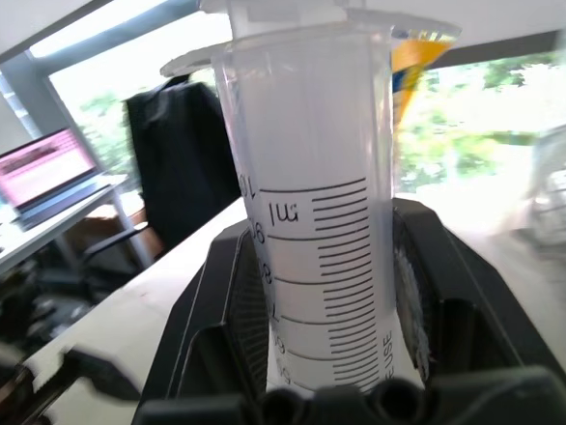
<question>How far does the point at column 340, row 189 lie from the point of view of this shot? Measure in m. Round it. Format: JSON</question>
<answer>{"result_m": 0.08}</answer>
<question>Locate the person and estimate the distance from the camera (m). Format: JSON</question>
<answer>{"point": null, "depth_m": null}</answer>
